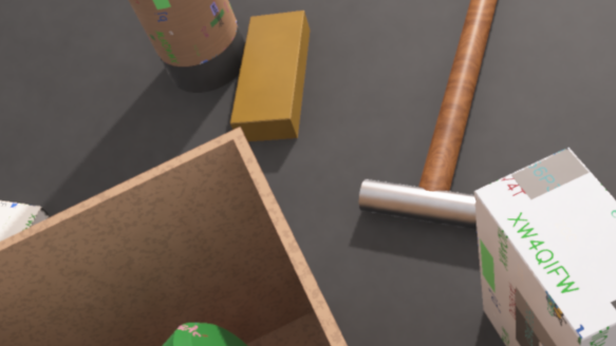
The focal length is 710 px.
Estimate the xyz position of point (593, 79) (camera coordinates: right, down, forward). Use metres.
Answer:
(0.249, -0.082, 0.632)

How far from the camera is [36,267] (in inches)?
15.72

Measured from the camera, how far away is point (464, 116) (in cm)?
61.5

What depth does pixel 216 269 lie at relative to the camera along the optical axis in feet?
1.538

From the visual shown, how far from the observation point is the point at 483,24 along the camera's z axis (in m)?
0.667

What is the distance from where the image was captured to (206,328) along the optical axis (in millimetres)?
358

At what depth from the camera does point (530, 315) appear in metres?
0.414

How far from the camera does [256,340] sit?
21.87 inches

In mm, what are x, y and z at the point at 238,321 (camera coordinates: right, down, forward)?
(-51, 108, 526)

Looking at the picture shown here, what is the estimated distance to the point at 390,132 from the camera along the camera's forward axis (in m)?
0.647

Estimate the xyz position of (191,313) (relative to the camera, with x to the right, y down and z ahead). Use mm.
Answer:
(-80, 97, 495)

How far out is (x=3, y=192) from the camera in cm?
71.2
